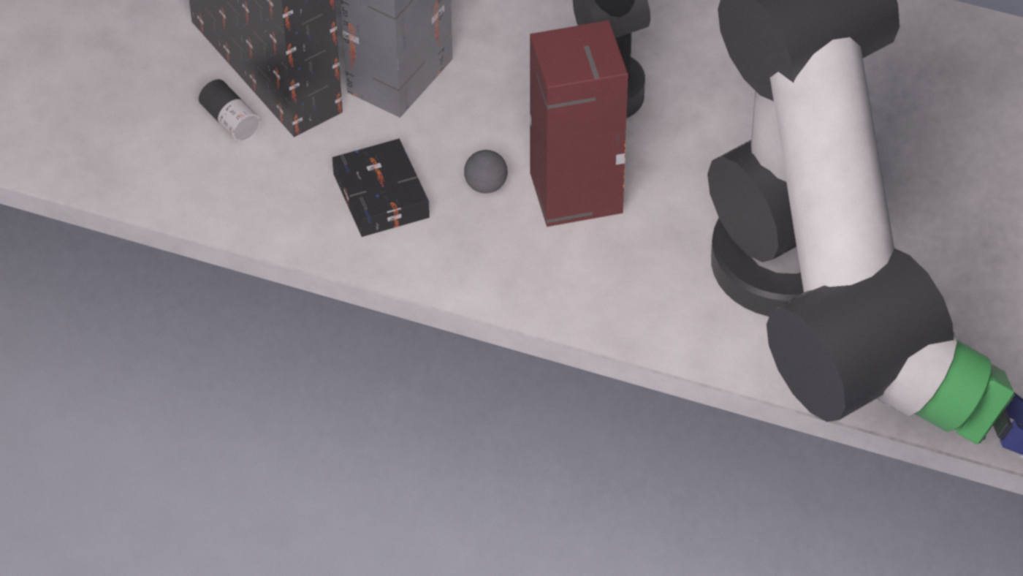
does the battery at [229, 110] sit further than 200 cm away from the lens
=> yep
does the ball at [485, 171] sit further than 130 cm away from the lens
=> yep
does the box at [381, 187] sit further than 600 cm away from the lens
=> nope
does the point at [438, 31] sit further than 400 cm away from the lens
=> nope
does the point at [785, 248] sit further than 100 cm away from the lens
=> yep
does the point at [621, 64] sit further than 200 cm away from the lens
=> yep
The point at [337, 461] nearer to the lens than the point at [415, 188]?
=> nope
